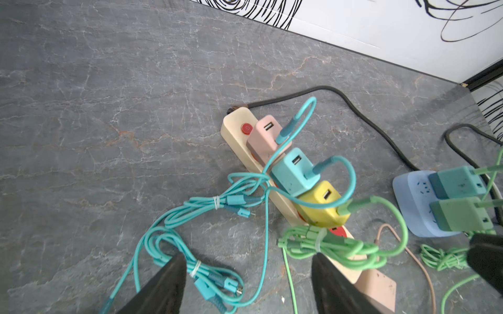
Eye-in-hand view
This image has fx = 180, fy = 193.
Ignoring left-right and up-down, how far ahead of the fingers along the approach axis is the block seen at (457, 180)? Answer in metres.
0.160 m
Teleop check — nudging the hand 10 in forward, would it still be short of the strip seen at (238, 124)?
No
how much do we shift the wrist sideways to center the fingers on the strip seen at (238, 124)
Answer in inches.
Left by 0.6 in
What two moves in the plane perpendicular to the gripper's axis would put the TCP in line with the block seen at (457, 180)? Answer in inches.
Right by 12.4 in, down by 2.3 in
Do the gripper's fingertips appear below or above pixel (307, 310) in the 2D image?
Above
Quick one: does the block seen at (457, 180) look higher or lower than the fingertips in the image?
Higher
